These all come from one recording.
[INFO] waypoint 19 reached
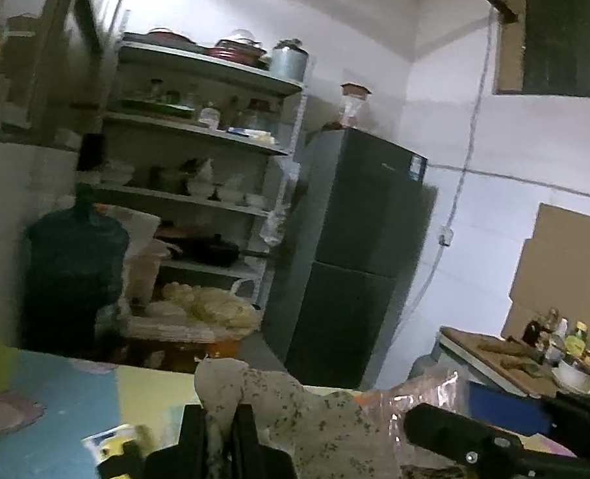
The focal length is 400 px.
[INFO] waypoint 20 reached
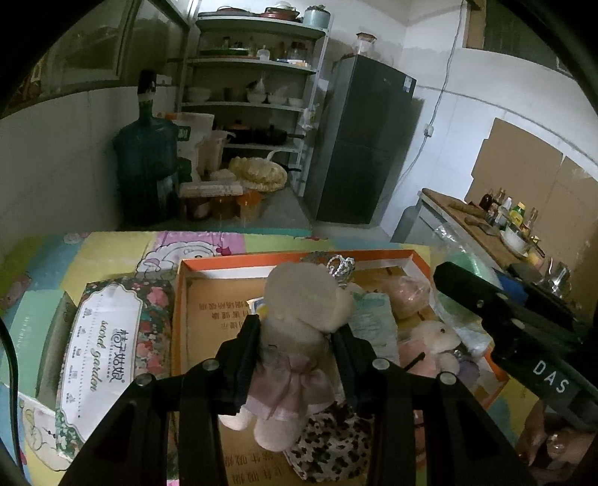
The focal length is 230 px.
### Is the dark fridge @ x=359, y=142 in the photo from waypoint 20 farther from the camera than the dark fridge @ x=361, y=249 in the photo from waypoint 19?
no

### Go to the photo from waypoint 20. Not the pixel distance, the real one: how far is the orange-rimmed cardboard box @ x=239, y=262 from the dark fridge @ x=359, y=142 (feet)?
around 5.6 ft

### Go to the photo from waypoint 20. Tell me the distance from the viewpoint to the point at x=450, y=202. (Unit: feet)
around 3.0 ft

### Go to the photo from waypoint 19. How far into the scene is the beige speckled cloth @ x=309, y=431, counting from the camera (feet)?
around 0.4 ft

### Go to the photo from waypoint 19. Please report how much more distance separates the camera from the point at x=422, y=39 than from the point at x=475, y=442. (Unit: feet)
around 8.2 ft

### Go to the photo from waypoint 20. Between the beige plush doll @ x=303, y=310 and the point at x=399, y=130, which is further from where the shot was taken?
the point at x=399, y=130

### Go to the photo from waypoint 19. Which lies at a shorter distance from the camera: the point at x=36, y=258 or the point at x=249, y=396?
the point at x=249, y=396

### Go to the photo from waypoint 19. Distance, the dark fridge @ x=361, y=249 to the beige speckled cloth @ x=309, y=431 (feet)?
around 6.8 ft

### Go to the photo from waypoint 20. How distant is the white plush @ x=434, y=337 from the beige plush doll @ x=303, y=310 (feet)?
around 0.5 ft

